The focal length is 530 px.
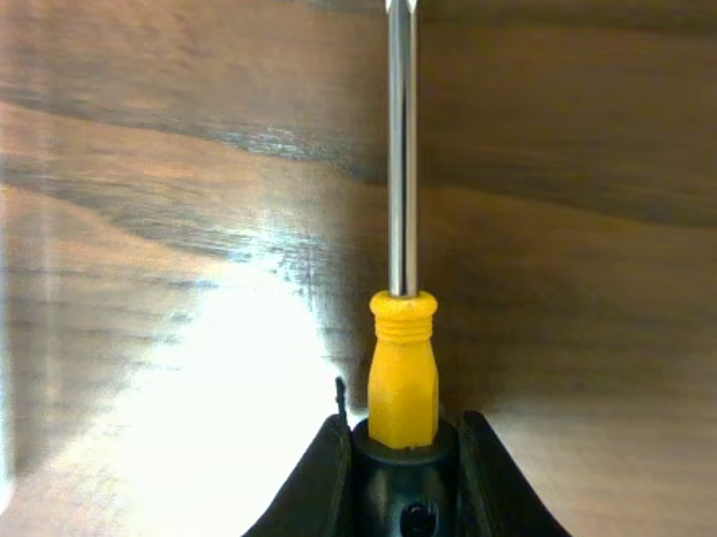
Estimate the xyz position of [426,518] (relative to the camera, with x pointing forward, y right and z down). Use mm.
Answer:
(81, 11, 39)

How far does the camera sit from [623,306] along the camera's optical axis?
0.090 meters

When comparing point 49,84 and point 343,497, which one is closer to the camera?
point 343,497

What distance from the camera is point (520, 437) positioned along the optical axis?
10.1 centimetres

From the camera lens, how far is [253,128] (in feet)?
0.296

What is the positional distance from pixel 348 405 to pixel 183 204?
49 mm

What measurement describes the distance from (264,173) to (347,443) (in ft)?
0.154

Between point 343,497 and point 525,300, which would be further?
point 525,300

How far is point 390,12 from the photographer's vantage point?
80 mm

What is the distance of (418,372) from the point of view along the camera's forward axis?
0.084 metres

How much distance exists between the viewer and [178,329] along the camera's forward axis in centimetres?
10.4

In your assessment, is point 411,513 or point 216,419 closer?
point 411,513

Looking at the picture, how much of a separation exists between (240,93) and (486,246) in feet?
0.161

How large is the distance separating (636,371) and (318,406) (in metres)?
0.061

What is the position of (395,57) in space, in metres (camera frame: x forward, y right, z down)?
(0.081, 0.006, -0.033)

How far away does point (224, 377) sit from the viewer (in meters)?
0.106

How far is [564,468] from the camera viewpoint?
0.102 meters

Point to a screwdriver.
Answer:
(403,356)
